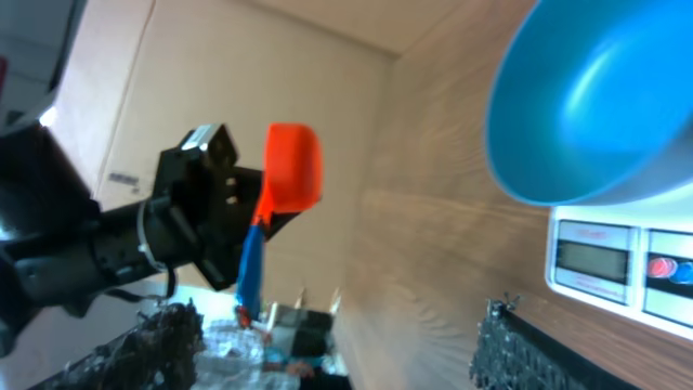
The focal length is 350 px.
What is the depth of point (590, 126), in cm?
27.2
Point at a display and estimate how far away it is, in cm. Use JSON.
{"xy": [600, 261], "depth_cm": 25.9}
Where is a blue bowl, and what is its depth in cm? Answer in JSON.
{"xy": [590, 129], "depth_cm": 27.2}
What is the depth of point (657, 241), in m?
0.224
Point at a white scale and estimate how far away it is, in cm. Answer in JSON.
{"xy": [619, 248], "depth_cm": 24.6}
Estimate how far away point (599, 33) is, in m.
0.259
